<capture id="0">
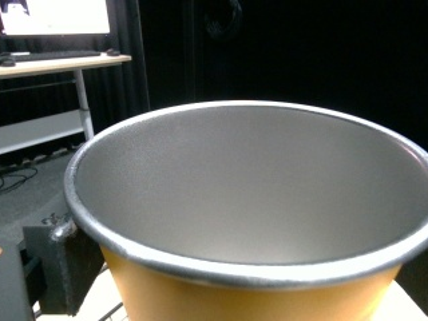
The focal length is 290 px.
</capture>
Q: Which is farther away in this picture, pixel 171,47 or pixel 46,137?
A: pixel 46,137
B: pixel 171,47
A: A
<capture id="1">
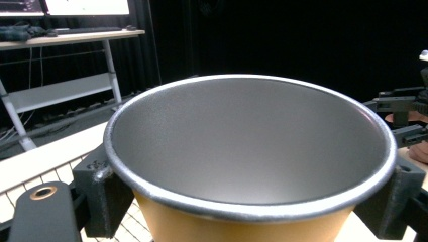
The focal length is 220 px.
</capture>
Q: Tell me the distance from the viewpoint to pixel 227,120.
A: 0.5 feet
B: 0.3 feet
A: B
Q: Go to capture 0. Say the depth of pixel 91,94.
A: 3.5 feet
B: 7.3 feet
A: B
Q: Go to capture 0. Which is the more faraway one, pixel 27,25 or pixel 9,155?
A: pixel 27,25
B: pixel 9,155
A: B
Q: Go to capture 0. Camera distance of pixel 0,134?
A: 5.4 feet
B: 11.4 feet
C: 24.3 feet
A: A
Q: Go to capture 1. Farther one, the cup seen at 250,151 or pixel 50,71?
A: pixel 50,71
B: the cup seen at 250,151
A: A
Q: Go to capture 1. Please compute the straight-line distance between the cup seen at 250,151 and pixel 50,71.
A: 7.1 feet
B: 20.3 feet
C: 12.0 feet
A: A
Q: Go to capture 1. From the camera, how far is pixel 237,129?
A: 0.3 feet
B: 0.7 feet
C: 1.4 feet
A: A
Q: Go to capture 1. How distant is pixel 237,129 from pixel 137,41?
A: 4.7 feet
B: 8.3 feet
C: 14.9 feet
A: B
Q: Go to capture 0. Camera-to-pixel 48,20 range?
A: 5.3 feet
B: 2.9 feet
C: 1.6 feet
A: A
